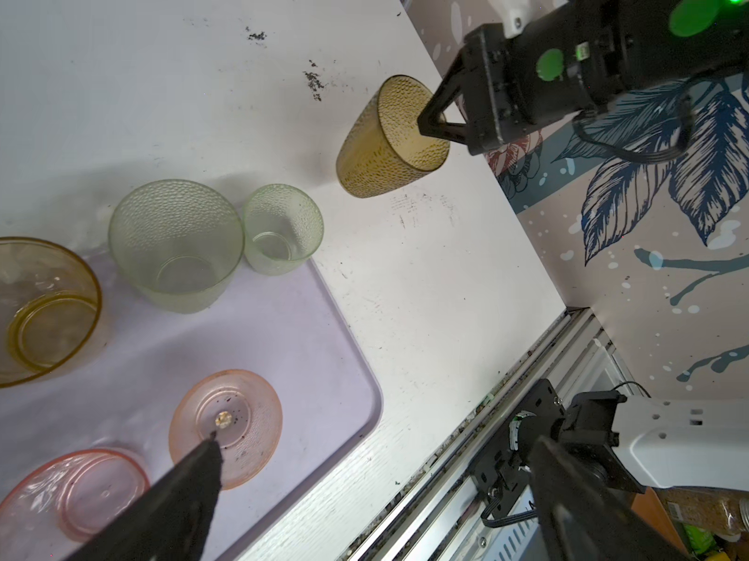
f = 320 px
- Please tell me how far I should go up or down in the gripper's own frame to center on the wide brown dimpled tumbler.
- 53 millimeters up
- Looking at this frame, should the TCP go left to align with the wide brown dimpled tumbler? True or false?
- false
- Tell the distance of the fingers tips to the tray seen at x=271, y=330.
- roughly 261 millimeters
- Forward gap along the gripper's pointing direction between gripper tips and the wide brown dimpled tumbler?
- roughly 197 millimeters
